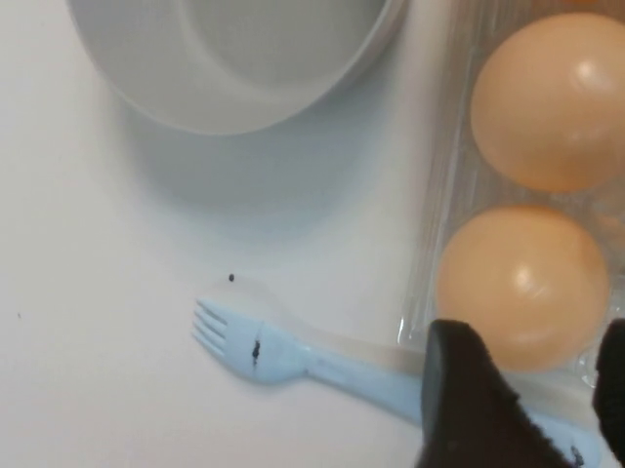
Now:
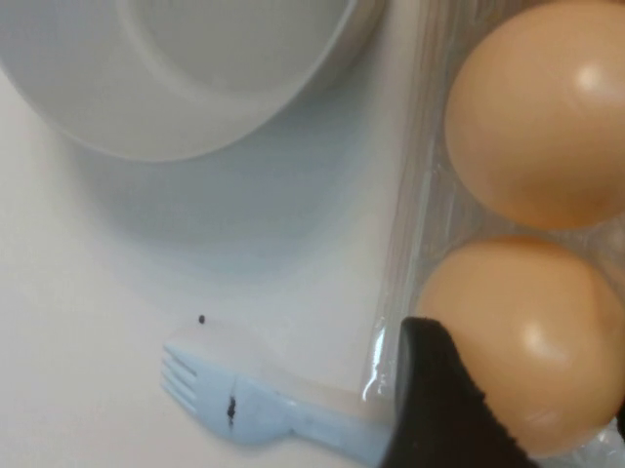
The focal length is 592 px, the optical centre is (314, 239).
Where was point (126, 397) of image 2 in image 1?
[160, 344]
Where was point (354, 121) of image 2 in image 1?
[373, 112]
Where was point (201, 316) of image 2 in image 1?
[231, 275]
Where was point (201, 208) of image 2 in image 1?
[238, 181]
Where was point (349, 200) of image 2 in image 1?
[366, 178]
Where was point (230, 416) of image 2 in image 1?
[255, 357]
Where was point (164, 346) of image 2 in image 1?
[197, 300]
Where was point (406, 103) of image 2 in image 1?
[418, 100]
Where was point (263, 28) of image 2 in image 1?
[302, 33]
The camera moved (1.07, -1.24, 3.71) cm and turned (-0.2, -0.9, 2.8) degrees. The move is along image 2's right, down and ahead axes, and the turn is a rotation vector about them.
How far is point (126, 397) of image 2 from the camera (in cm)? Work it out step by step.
Same point in image 1: (160, 344)
Lens distortion: small
Without the rotation = (160, 344) rotated by (0.2, 0.9, -2.8) degrees = (175, 349)
Shift in x = 175 - 126 = 49 px
Pixels from centre = 175 - 314 = -139 px
Depth = (focal length * move right - pixels from centre * move ahead) / shift = (592 * 1.07 - (-139) * 3.71) / 49 = (633.44 - (-515.69)) / 49 = 1149.13 / 49 = 23.5 cm
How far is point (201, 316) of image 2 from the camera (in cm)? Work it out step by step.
Same point in image 1: (231, 275)
Lens distortion: small
Without the rotation = (231, 275) rotated by (0.2, 0.9, -2.8) degrees = (242, 277)
Shift in x = 242 - 201 = 41 px
Pixels from centre = 242 - 314 = -72 px
Depth = (focal length * move right - pixels from centre * move ahead) / shift = (592 * 1.07 - (-72) * 3.71) / 41 = (633.44 - (-267.12)) / 41 = 900.56 / 41 = 22.0 cm
